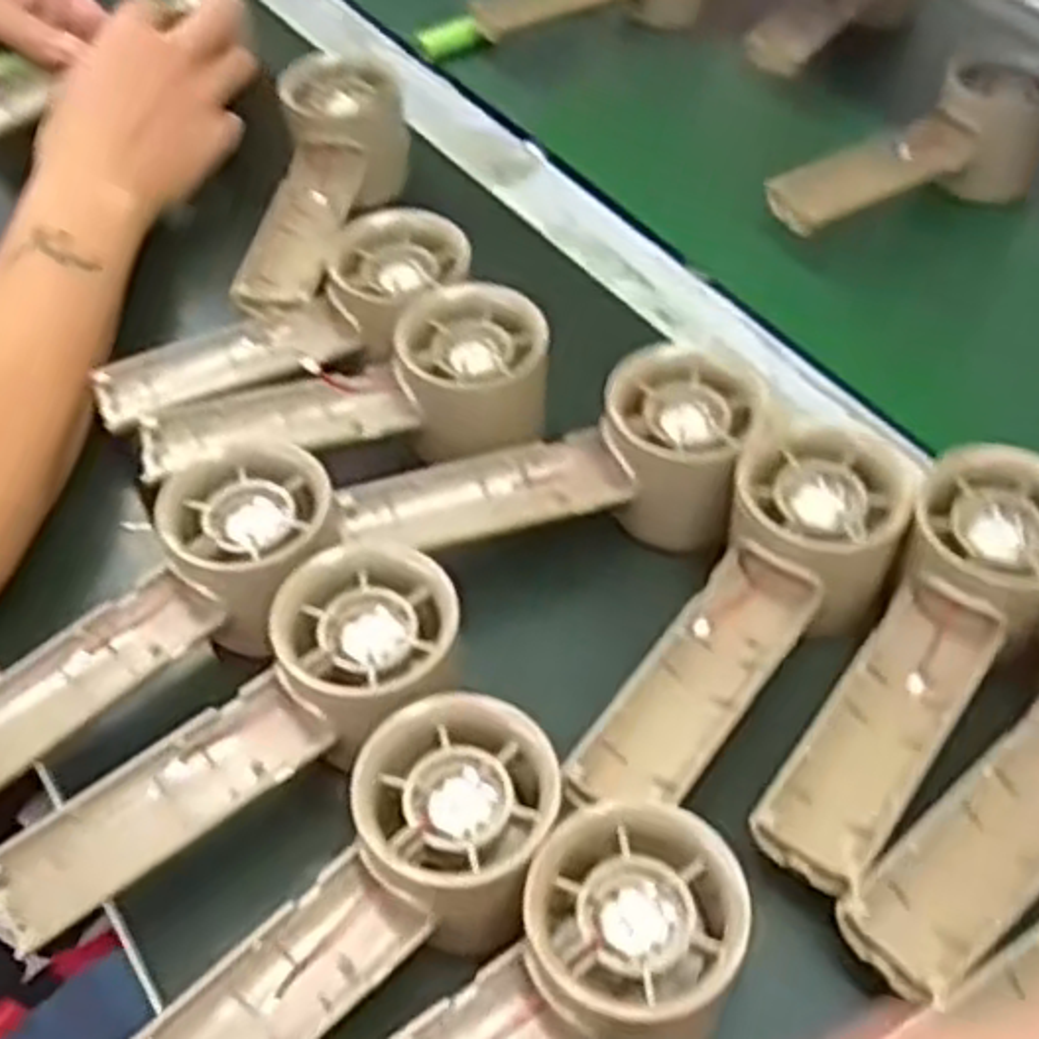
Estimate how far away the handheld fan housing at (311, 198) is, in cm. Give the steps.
Edge pixels: (350, 54), (292, 308)
Physical size ≈ 12.1 cm
Size in the image = √((350 − 292)² + (308 − 54)²) = 261 px
Focal length ≈ 1160 px
Depth = focal length × physical size / size in the image = 1160 × 12.1 / 261 = 53.8 cm
